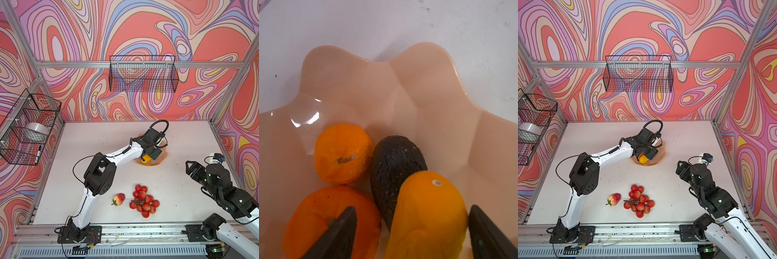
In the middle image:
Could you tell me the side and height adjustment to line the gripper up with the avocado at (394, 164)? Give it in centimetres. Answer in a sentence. The gripper is lined up with the avocado at (394, 164) once it moves 1.0 centimetres left and 0.8 centimetres up.
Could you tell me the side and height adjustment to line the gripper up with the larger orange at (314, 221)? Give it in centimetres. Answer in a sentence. The gripper is lined up with the larger orange at (314, 221) once it moves 6.5 centimetres left and 1.7 centimetres down.
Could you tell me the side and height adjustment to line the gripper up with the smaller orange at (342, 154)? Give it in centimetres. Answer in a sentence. The gripper is lined up with the smaller orange at (342, 154) once it moves 5.6 centimetres left and 0.6 centimetres up.
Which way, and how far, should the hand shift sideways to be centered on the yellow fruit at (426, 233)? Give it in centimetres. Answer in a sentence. With respect to the gripper tips, the lateral displacement of the yellow fruit at (426, 233) is 1.0 centimetres right.
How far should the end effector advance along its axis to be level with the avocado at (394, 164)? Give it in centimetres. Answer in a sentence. Only counting the approach direction, the avocado at (394, 164) is forward of the fingertip plane by 3.7 centimetres.
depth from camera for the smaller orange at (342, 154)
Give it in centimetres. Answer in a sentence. The camera is separated from the smaller orange at (342, 154) by 13.7 centimetres.
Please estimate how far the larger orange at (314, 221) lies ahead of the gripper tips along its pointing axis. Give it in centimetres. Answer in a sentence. The larger orange at (314, 221) lies ahead of the gripper tips, along the gripper axis, by 1.1 centimetres.
